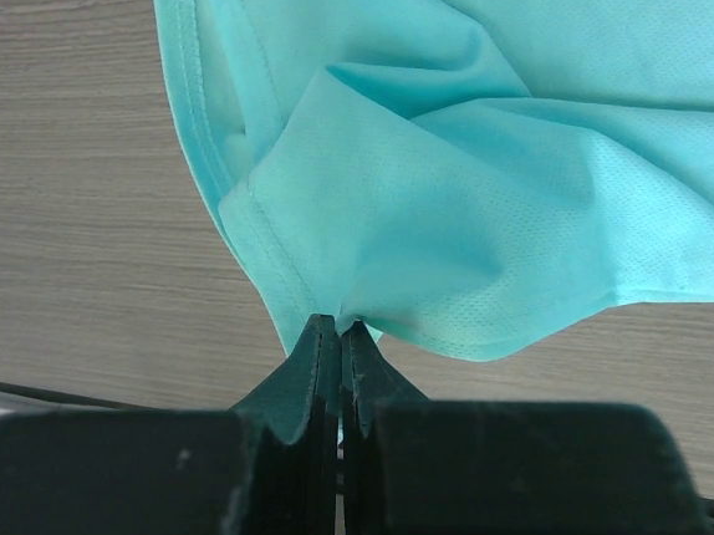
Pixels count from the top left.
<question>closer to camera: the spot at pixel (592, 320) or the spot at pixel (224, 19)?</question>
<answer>spot at pixel (224, 19)</answer>
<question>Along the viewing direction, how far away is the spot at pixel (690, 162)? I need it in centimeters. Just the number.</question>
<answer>16.8</answer>
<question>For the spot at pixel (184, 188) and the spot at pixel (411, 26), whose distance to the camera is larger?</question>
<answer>spot at pixel (184, 188)</answer>
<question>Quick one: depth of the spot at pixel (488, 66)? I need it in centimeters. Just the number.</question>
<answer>17.0</answer>
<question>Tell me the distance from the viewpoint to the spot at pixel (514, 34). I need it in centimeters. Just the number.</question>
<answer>16.8</answer>
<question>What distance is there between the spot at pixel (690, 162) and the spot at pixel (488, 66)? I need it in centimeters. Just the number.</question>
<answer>7.7</answer>
